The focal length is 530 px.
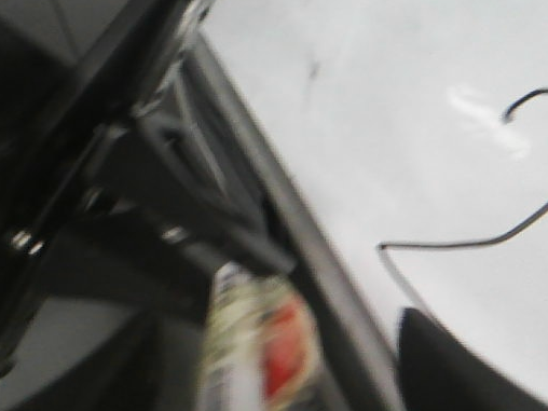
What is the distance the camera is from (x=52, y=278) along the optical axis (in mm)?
169

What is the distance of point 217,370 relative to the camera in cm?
11.3

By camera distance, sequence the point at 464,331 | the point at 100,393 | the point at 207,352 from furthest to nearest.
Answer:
the point at 464,331 → the point at 207,352 → the point at 100,393

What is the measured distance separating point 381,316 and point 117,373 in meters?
0.212

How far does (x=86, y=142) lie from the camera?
162 millimetres

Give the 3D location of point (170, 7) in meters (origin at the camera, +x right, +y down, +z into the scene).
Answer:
(-0.032, -0.061, 0.164)

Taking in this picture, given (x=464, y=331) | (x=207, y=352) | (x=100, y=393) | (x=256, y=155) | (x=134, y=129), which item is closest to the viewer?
(x=100, y=393)

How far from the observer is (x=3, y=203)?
0.538ft

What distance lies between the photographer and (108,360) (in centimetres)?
8.8

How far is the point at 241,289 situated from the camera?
0.148 metres

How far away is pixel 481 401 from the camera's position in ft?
0.253

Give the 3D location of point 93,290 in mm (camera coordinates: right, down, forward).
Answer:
(-57, 27, 169)

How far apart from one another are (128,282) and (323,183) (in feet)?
0.586

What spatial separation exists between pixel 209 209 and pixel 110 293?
0.142 feet

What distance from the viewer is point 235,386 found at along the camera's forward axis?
111 millimetres

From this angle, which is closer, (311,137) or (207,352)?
(207,352)

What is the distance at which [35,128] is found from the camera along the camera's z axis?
0.156 metres

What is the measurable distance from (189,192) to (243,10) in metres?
0.302

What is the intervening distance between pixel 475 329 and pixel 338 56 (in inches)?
7.16

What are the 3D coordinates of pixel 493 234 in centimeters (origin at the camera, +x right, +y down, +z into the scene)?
(10.0, 1.3, 24.0)

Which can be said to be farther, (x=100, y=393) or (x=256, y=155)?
(x=256, y=155)

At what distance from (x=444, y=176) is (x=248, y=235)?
139mm
